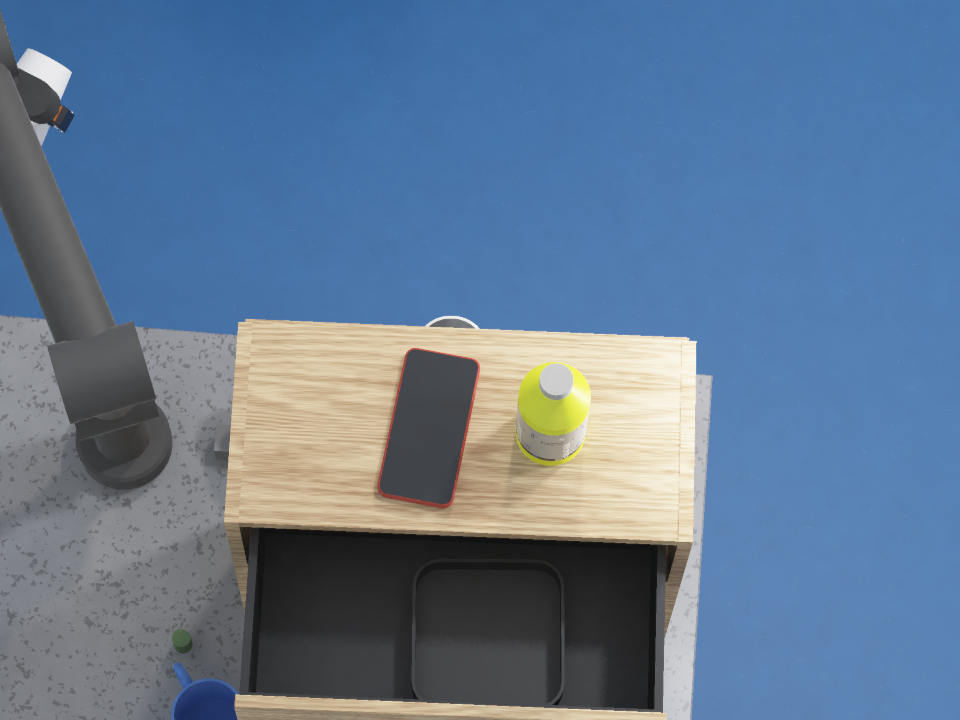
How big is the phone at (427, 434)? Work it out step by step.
Real size ≈ 14.7 cm
Edges: (413, 502), (444, 353)
Size in pixels = √((444 - 413)² + (502 - 353)²) = 152 px
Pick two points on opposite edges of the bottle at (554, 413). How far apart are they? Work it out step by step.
Real size ≈ 6.3 cm
Edges: (517, 409), (587, 418)
Size in pixels = √((587 - 517)² + (418 - 409)²) = 71 px
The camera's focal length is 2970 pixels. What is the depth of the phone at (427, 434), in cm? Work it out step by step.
Distance = focal length × real size / size in pixels = 2970 × 14.7 / 152 = 287.2 cm
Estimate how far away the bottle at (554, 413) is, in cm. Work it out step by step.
Distance = focal length × real size / size in pixels = 2970 × 6.3 / 71 = 263.5 cm
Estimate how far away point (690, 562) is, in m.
3.325
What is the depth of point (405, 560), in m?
2.869
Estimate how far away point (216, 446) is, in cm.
333.0
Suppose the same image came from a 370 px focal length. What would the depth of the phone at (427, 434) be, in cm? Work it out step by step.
Distance = focal length × real size / size in pixels = 370 × 14.7 / 152 = 35.8 cm
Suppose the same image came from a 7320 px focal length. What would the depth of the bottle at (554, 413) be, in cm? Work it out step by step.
Distance = focal length × real size / size in pixels = 7320 × 6.3 / 71 = 649.5 cm
